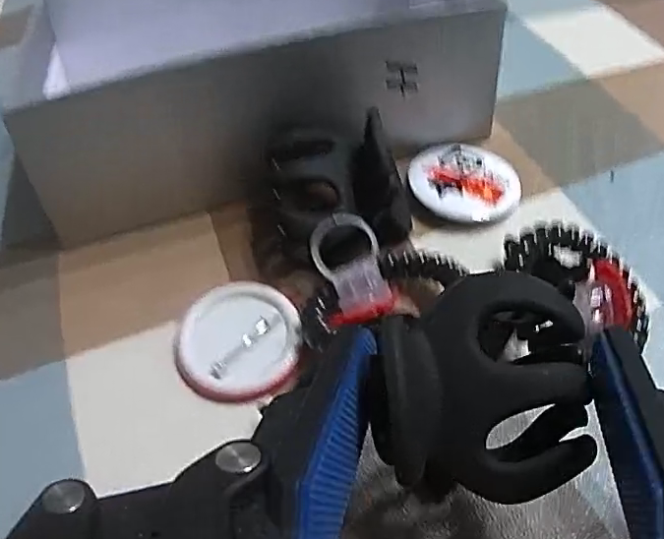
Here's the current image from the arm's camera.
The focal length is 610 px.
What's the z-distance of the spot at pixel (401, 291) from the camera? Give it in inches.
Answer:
~7.7 inches
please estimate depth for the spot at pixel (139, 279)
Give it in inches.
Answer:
~8.2 inches
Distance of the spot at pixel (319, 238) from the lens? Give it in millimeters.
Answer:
~183 millimeters
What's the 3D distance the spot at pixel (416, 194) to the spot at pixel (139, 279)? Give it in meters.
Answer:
~0.105 meters
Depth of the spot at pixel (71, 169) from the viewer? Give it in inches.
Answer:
~7.7 inches
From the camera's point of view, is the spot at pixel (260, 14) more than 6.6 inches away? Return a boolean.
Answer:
true
